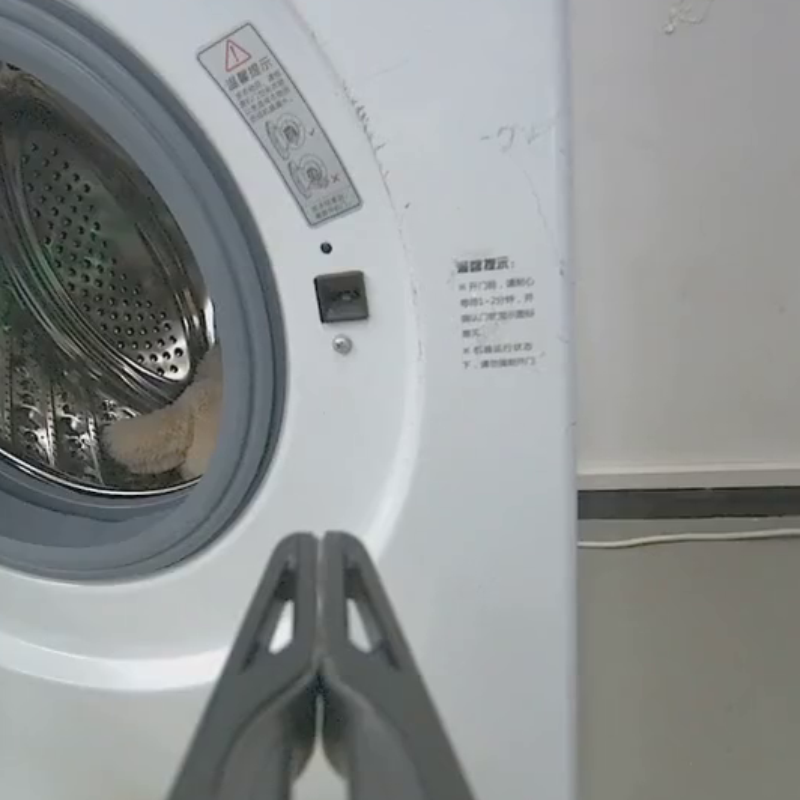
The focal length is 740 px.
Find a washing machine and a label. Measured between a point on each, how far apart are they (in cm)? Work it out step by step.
Washing machine: at (23, 290), depth ≈ 62.0 cm
Label: at (242, 65), depth ≈ 28.8 cm
Difference across the image ≈ 21.1 cm
Depth difference = 62.0 - 28.8 = 33.2 cm
Straight-line distance = √(difference across the image² + depth difference²) = √(21.1² + 33.2²) = 39.3 cm
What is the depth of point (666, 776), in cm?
62.3
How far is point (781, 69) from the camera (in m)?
0.64
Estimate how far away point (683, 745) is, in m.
0.64
